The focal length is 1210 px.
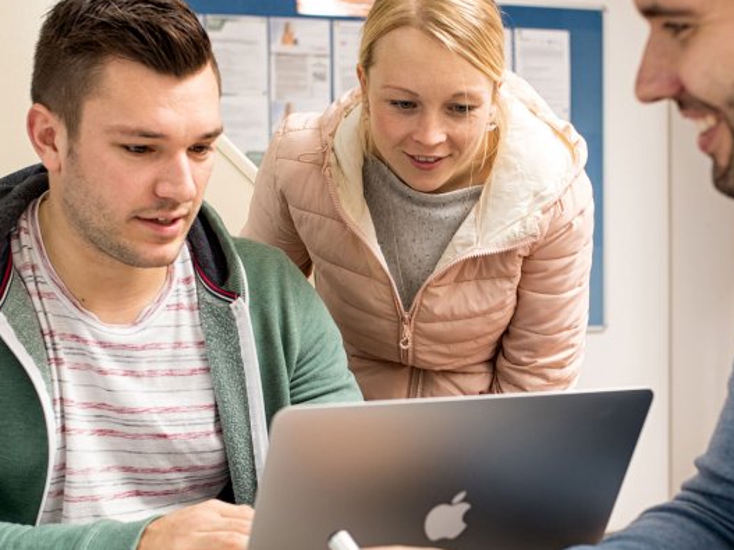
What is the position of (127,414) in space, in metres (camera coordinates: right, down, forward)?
(-0.28, 0.16, 1.43)

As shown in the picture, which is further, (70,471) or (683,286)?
(683,286)

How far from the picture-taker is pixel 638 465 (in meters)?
3.77

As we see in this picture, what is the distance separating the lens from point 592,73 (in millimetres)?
3605

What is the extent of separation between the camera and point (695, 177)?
3.70 meters

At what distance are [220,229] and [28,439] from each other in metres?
0.36

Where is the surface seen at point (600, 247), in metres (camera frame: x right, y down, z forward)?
(0.72, -0.09, 3.66)

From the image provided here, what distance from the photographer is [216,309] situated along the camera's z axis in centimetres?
150

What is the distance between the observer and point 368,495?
1039 mm

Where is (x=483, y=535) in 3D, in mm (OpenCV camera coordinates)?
(108, 241, 1116)

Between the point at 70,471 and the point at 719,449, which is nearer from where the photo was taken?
the point at 719,449

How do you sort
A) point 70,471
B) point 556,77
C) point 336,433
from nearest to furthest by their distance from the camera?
1. point 336,433
2. point 70,471
3. point 556,77

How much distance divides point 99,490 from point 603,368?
8.33ft

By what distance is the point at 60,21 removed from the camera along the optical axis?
1477mm

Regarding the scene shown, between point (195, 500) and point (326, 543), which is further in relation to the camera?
point (195, 500)

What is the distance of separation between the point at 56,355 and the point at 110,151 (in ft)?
0.81

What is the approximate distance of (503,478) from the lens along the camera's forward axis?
1078 millimetres

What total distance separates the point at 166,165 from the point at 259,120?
2.04m

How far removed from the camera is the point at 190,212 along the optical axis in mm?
1466

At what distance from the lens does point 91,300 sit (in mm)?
1480

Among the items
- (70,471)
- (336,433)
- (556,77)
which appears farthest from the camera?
(556,77)

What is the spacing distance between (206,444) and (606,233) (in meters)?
2.42

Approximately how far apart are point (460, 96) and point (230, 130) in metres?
1.84
